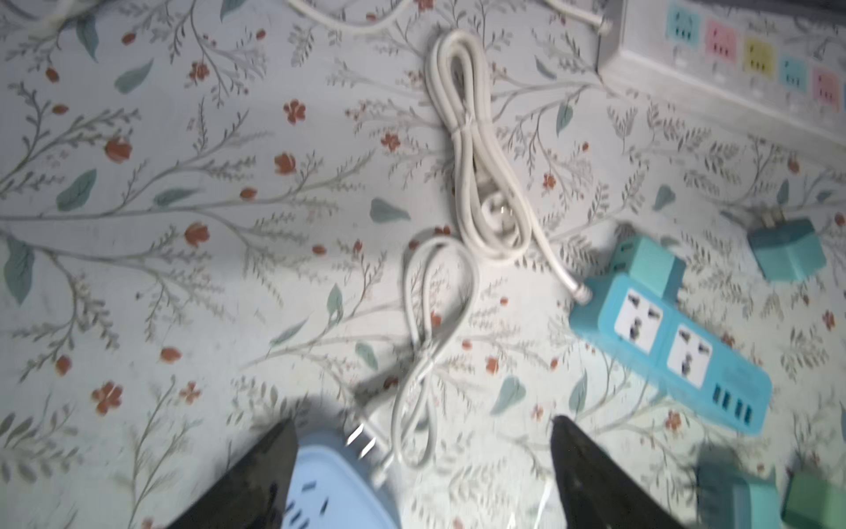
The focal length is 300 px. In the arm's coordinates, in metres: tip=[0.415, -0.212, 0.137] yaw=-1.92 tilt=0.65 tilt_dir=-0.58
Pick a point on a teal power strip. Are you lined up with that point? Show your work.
Teal power strip: pixel (632, 322)
Spot straight below the gripper: (390, 370)
Gap right in the image ≈ 0.177 m
Gap up in the image ≈ 0.030 m
Image right, in the arm's axes = (cos(yaw), sin(yaw)) = (cos(-1.92), sin(-1.92)) = (-0.342, -0.940)
Image up, in the arm's axes = (-sin(yaw), cos(yaw)) = (0.940, -0.342)
Move = gap right × image right + gap up × image up = 0.177 × (-0.342, -0.940) + 0.030 × (0.940, -0.342) = (-0.032, -0.177) m
Goal = tip + move = (0.415, -0.212) + (-0.032, -0.177) = (0.383, -0.389) m
Distance to move = √((-0.032)² + (-0.177)²) = 0.180 m
Lined up (within 0.02 m)? 0.180 ≥ 0.02, so no
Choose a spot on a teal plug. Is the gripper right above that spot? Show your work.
Teal plug: pixel (650, 265)
Spot straight below the gripper: (390, 370)
Gap right in the image ≈ 0.201 m
Gap up in the image ≈ 0.072 m
Image right, in the arm's axes = (cos(yaw), sin(yaw)) = (cos(-1.92), sin(-1.92)) = (-0.342, -0.940)
Image up, in the arm's axes = (-sin(yaw), cos(yaw)) = (0.940, -0.342)
Move = gap right × image right + gap up × image up = 0.201 × (-0.342, -0.940) + 0.072 × (0.940, -0.342) = (-0.001, -0.214) m
Goal = tip + move = (0.415, -0.212) + (-0.001, -0.214) = (0.414, -0.426) m
Distance to move = √((-0.001)² + (-0.214)²) = 0.214 m
Lined up (within 0.02 m)? 0.214 ≥ 0.02, so no
